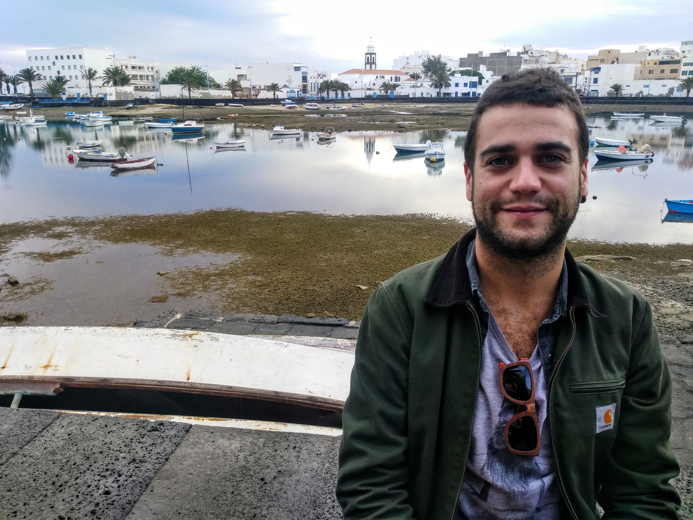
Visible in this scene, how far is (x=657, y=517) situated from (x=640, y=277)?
10.6 meters

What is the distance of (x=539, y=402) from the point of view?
172 centimetres

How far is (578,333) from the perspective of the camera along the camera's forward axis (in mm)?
1729

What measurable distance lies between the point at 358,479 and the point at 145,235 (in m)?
15.6

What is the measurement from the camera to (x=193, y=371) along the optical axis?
4371mm

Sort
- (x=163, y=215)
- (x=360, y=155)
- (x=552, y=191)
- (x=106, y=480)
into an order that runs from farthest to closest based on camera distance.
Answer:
1. (x=360, y=155)
2. (x=163, y=215)
3. (x=106, y=480)
4. (x=552, y=191)

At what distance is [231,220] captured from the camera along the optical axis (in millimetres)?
17578

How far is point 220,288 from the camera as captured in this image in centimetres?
1090

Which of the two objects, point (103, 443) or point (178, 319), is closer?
point (103, 443)

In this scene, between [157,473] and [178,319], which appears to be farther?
[178,319]

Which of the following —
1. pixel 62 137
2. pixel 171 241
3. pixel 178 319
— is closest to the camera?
pixel 178 319

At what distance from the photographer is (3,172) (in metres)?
30.5

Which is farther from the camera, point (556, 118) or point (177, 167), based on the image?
point (177, 167)

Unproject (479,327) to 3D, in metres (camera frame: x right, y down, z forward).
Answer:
(0.47, 0.24, 1.70)

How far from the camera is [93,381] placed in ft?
14.2

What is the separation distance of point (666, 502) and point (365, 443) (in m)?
1.08

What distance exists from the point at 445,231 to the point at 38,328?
12605mm

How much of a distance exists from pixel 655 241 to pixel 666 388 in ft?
53.0

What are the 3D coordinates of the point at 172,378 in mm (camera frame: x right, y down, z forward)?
(-1533, 1043, 4277)

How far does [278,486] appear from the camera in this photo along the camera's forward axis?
2.93 m

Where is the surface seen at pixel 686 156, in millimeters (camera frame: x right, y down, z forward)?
(25984, -7929, 37062)

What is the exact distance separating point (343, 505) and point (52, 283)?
12005mm

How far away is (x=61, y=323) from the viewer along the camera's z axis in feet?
30.5
